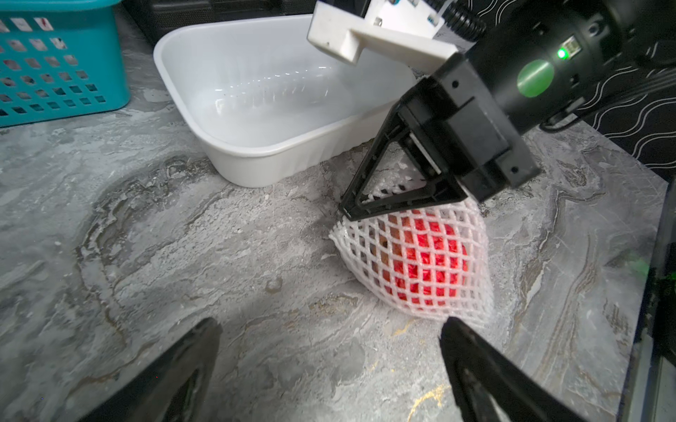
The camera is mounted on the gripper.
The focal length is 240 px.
Prompt: Tell me the end-effector-frame translation to the white tub @ (x=278, y=107).
Response: Travel 6.6 cm to the left, 5.2 cm up and 23.9 cm forward.

Prompt: How far do the arm's fingertips sit from the teal basket @ (x=62, y=68)?
Response: 26.8 cm in a straight line.

